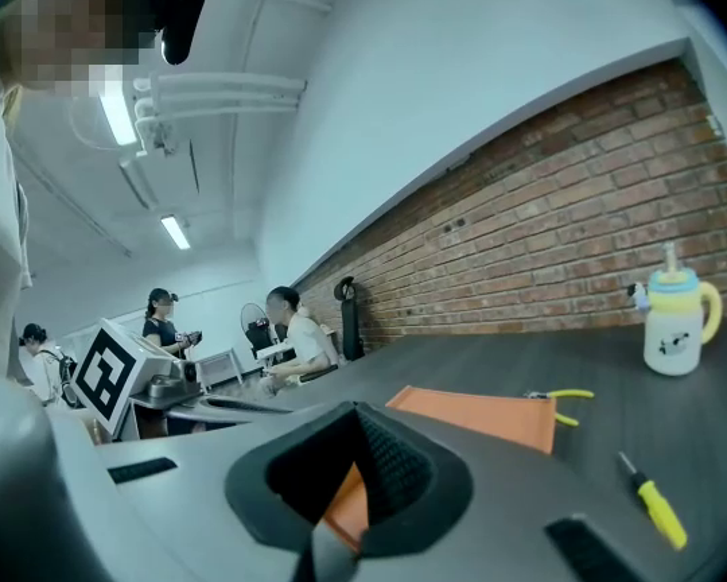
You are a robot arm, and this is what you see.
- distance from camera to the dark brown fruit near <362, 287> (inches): not in the image
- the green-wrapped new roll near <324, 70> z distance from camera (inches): not visible
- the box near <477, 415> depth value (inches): 8.7
